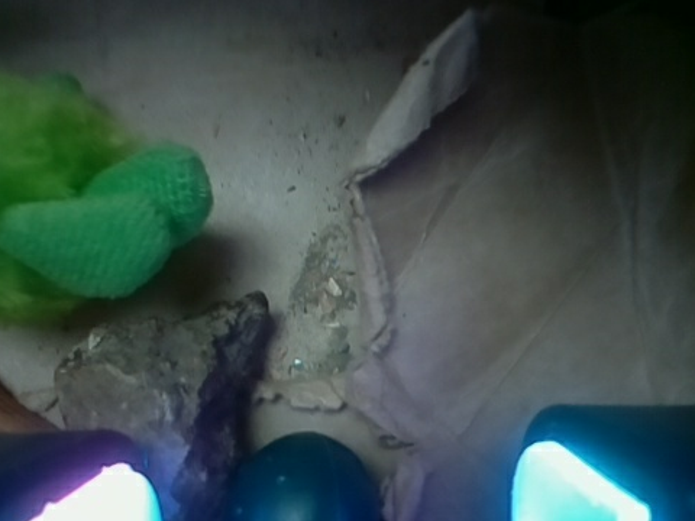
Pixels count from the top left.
(1) What's the camera depth reading for the spot at pixel 346,484?
Solution: Roughly 68 mm.
(2) distance from camera to the fuzzy lime-green plush toy at pixel 9,220?
Solution: Somewhere near 57 mm.
(3) What's the distance to the grey-purple rock at pixel 165,388 from the camera position?
Solution: Roughly 64 mm from the viewpoint.
(4) Can you estimate how far the fuzzy lime-green plush toy at pixel 9,220 is from the grey-purple rock at pixel 165,388?
Solution: ~30 mm
